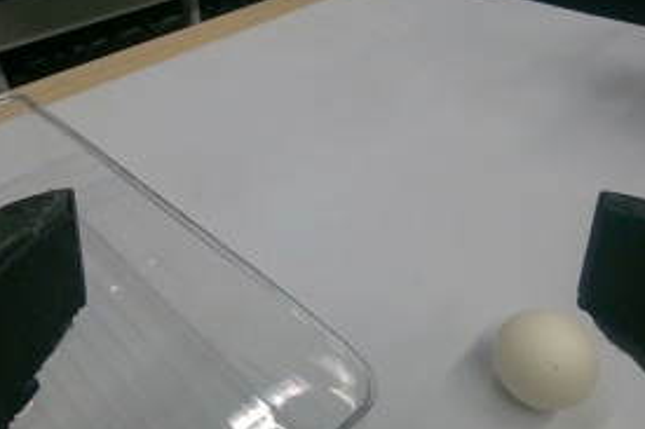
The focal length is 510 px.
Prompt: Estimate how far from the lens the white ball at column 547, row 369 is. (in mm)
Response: 197 mm

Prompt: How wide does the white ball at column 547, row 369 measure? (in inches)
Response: 1.5 in

